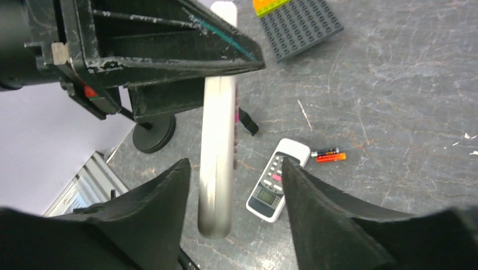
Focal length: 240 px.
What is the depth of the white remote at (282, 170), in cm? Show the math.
Real size ≈ 13.3 cm
Edge pixels: (258, 216), (297, 142)
Size in the image = √((297 − 258)² + (216 − 142)²) = 84 px
Depth = focal length × real size / size in the image = 240 × 13.3 / 84 = 38.0 cm
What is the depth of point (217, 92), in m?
0.13
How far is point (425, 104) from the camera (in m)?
0.36
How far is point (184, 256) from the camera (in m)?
0.41
